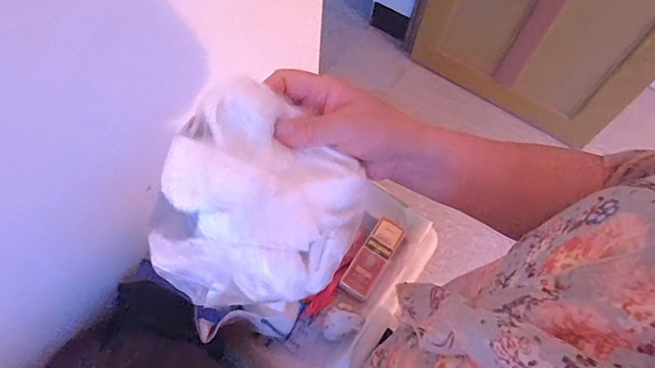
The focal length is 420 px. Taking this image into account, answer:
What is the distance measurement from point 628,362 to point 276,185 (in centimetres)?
19.8

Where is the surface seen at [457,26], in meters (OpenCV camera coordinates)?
(0.510, -0.620, 1.648)

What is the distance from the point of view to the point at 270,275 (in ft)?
0.897

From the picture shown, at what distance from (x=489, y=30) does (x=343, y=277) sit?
1.220m

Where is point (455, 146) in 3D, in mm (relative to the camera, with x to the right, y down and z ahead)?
(99, -29, 326)

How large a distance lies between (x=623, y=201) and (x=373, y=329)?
0.677 m

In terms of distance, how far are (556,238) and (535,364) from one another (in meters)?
0.091

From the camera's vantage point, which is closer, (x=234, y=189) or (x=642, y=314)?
(x=642, y=314)

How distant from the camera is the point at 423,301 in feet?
0.938

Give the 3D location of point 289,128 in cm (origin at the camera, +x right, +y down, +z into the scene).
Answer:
(-2.7, -3.9, 29.5)

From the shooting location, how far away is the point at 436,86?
1701 millimetres

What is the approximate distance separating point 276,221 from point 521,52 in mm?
1651

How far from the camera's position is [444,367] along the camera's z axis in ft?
0.813

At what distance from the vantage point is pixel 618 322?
0.547 ft

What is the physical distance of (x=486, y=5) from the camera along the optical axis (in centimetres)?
156.3

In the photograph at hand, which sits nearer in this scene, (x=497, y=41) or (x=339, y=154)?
(x=339, y=154)

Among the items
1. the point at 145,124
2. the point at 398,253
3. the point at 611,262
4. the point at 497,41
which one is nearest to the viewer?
the point at 611,262

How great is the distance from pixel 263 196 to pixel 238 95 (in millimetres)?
67

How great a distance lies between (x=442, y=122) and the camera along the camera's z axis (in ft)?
5.616

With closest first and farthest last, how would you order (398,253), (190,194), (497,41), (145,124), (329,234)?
(190,194) → (329,234) → (145,124) → (398,253) → (497,41)

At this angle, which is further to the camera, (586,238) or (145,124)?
(145,124)

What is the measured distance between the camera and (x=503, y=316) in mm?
197

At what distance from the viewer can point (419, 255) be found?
39.48 inches
